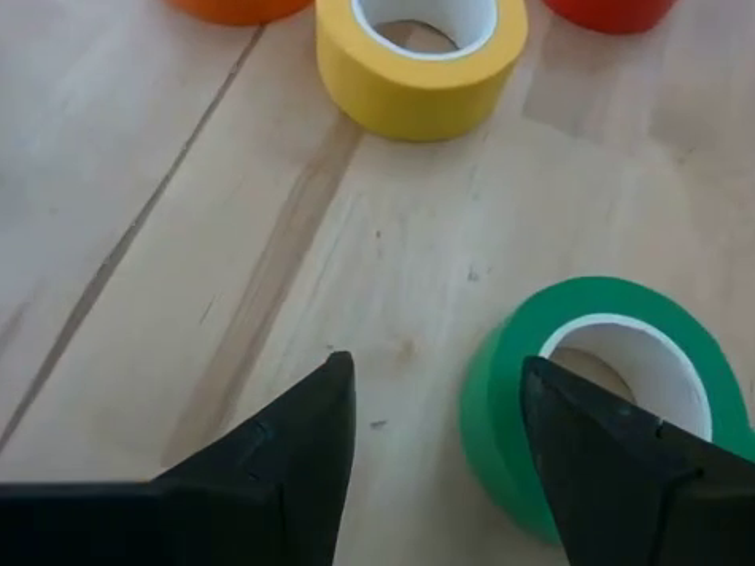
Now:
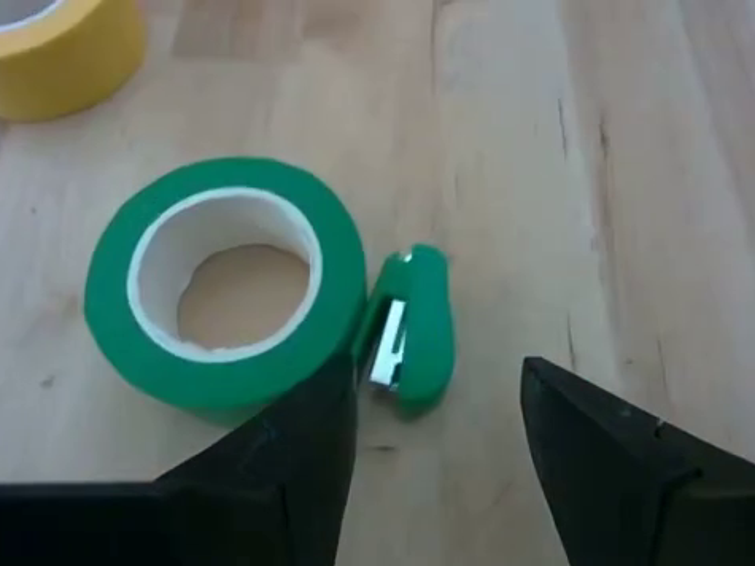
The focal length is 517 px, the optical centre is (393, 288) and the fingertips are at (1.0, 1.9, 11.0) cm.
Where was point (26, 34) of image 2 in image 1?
[436, 69]
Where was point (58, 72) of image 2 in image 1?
[441, 110]
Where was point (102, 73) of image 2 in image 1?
[467, 117]
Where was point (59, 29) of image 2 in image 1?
[463, 80]
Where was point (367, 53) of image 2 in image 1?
[706, 176]
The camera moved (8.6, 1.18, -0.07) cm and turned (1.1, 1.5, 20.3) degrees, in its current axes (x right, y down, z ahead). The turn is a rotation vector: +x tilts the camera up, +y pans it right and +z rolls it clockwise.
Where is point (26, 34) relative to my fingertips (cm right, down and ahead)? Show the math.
Match in image 1: (436, 69)
Lens distortion: small
Corrected for the turn = (436, 69) rotated by (-1.1, -1.5, -20.3) degrees = (346, 81)
Parallax in x = 346 − 26 = 320 px
Pixels from centre = 346 − 393 = -47 px
Depth = (focal length × move right − pixels from centre × move ahead) / parallax = (517 × 8.6 − (-47) × (-0.07)) / 320 = (4446.2 − 3.29) / 320 = 4442.91 / 320 = 13.9 cm
Right of the camera ≈ -10.0 cm
Down from the camera ≈ -6.9 cm
From the fingertips = (right, down, depth) − fingertips = (-10.0, -6.9, 13.9) − (1.0, 1.9, 11.0) = (-11.0, -8.8, 2.9) cm
Would the fingertips close on that exact spot? no
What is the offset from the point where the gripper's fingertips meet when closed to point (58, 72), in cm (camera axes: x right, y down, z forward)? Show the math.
Match in image 1: (441, 110)
Lens distortion: small
Corrected for the turn = (441, 110) rotated by (-1.1, -1.5, -20.3) degrees = (365, 118)
Parallax in x = 365 − 58 = 307 px
Pixels from centre = 365 − 393 = -28 px
Depth = (focal length × move right − pixels from centre × move ahead) / parallax = (517 × 8.6 − (-28) × (-0.07)) / 307 = (4446.2 − 1.96) / 307 = 4444.24 / 307 = 14.5 cm
Right of the camera ≈ -9.6 cm
Down from the camera ≈ -6.2 cm
From the fingertips = (right, down, depth) − fingertips = (-9.6, -6.2, 14.5) − (1.0, 1.9, 11.0) = (-10.6, -8.1, 3.5) cm
Would the fingertips close on that exact spot? no
